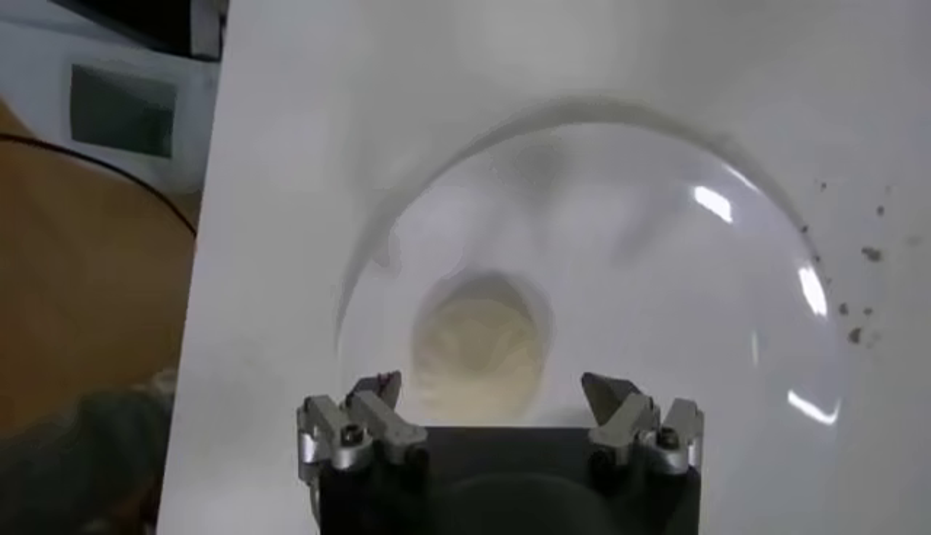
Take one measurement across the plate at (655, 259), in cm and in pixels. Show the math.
Real span ≈ 31.2 cm
Opposite edges: (399, 216), (842, 397)
Span in the image = sqrt((842 - 399)^2 + (397 - 216)^2) = 479 px
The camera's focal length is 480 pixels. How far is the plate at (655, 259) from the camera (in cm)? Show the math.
Depth = focal length * real span / span in the image = 480 * 31.2 / 479 = 31.3 cm
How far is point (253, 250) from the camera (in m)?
0.305
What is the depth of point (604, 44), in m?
0.307
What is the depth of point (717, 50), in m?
0.311
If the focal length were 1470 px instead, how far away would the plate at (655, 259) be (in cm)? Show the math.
Depth = focal length * real span / span in the image = 1470 * 31.2 / 479 = 95.7 cm
